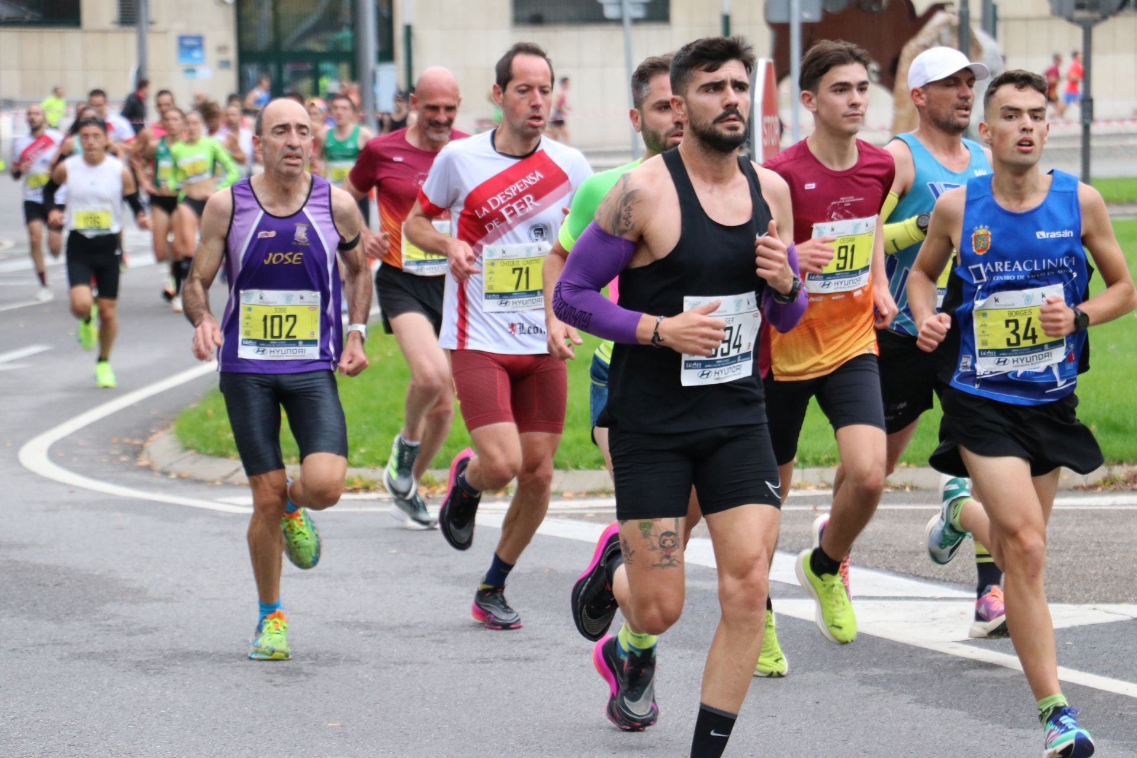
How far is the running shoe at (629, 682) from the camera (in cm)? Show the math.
Opposite edges: (616, 637), (621, 729)
Actual span parallel to the image plane: about 30.0 cm
Span in the image = sqrt((621 - 616)^2 + (729 - 637)^2) = 92 px
Focal length: about 3460 px
Distance from the camera = focal length * actual span / span in the image = 3460 * 30.0 / 92 = 1128.3 cm
